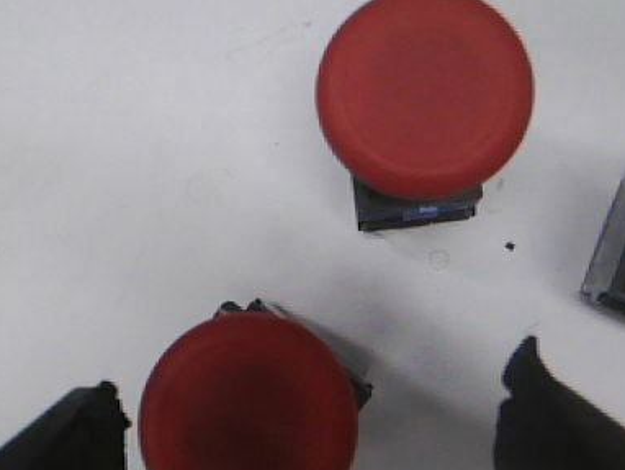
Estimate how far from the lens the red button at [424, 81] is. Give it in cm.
14.1
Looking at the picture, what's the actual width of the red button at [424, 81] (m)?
0.038
